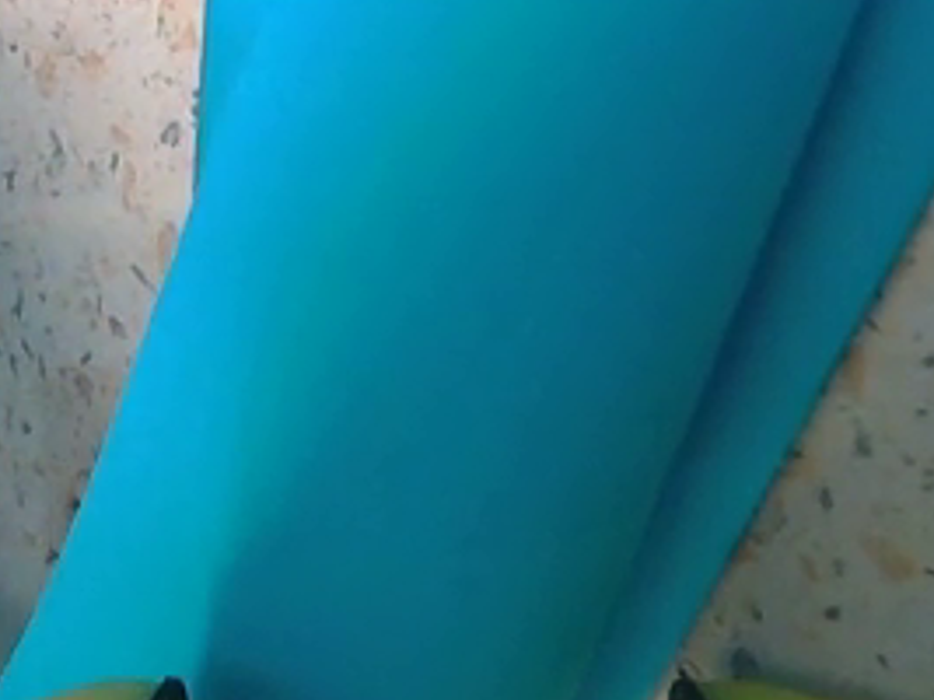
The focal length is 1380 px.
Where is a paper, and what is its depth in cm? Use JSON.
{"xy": [606, 68], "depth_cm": 7.7}
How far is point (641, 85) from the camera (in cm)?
7.7
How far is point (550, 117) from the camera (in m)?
0.078
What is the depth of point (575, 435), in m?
0.083
